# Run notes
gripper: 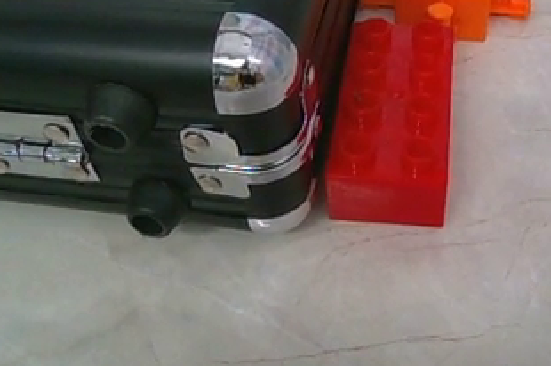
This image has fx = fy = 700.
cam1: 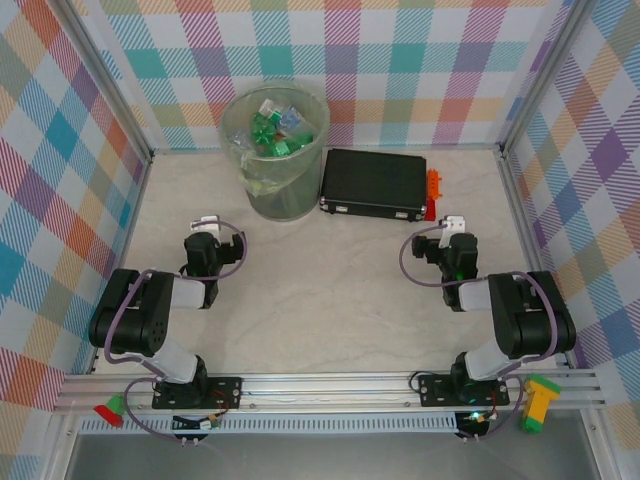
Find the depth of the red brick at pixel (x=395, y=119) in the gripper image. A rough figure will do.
Maybe 19 cm.
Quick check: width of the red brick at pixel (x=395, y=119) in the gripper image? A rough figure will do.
About 3 cm across.
